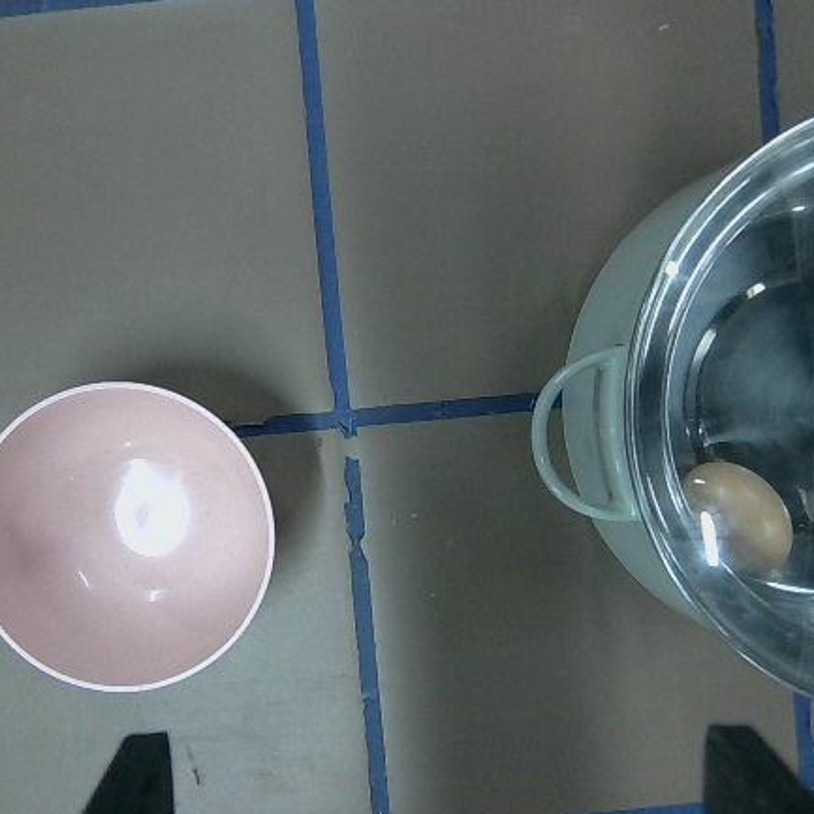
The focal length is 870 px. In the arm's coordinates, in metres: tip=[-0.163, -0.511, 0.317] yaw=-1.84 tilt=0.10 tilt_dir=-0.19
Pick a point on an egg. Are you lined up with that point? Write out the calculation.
Egg: at (741, 512)
Spot straight below the gripper: (397, 537)
Gap right in the image ≈ 0.154 m
Gap up in the image ≈ 0.019 m
Image right, in the arm's axes = (cos(yaw), sin(yaw)) = (cos(-1.84), sin(-1.84)) = (-0.266, -0.964)
Image up, in the arm's axes = (-sin(yaw), cos(yaw)) = (0.964, -0.266)
Move = gap right × image right + gap up × image up = 0.154 × (-0.266, -0.964) + 0.019 × (0.964, -0.266) = (-0.023, -0.154) m
Target = tip + move = (-0.163, -0.511) + (-0.023, -0.154) = (-0.186, -0.665) m
Length of the move = √((-0.023)² + (-0.154)²) = 0.156 m
Lined up (within 0.02 m)? 0.156 ≥ 0.02, so no
